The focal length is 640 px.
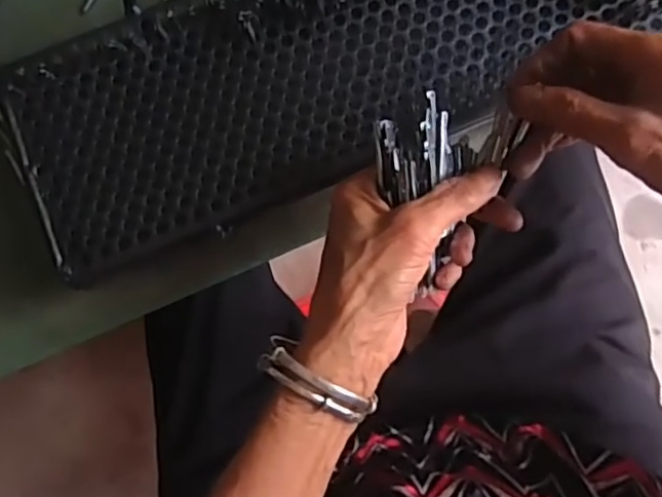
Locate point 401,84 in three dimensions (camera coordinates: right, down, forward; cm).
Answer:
(4.4, -10.3, 38.7)

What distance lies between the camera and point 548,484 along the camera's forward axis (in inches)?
16.46

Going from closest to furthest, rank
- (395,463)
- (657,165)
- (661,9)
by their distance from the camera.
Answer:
1. (657,165)
2. (661,9)
3. (395,463)

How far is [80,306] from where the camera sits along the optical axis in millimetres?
454

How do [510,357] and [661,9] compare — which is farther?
[510,357]

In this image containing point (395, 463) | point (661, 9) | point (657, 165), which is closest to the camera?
point (657, 165)

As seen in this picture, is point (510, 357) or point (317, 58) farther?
point (510, 357)

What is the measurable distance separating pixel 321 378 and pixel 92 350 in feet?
2.62

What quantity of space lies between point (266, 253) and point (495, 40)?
207 millimetres

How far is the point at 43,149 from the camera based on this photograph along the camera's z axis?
1.266ft

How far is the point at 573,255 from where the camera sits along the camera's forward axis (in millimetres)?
511

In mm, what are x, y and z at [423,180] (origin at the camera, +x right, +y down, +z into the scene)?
(48, -37, 332)

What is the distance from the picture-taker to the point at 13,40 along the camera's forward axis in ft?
1.48

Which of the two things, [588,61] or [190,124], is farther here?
[190,124]

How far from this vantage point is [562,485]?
417mm

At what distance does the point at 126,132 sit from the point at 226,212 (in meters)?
0.08

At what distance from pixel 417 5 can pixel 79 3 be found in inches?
9.90

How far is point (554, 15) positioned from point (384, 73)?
0.12 metres

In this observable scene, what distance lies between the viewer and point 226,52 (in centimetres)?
38.9

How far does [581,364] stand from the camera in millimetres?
487

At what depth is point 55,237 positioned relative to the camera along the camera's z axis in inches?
15.20

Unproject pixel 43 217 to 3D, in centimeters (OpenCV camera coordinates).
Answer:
(-17.6, -2.1, 38.7)

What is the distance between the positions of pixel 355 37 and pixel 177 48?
11.3cm
